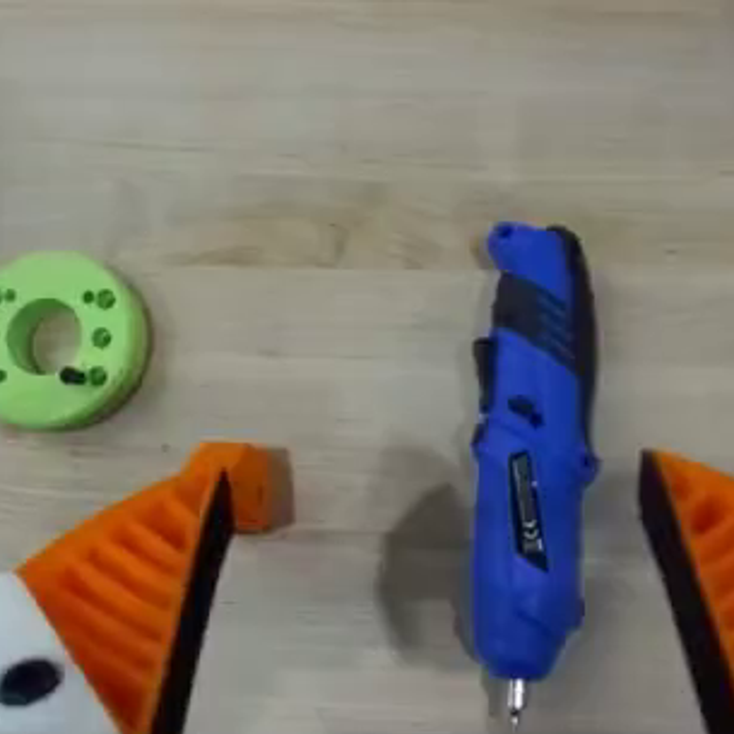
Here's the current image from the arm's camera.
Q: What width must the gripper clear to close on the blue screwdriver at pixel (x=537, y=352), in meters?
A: 0.052
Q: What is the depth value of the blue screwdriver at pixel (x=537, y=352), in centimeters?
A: 38.6
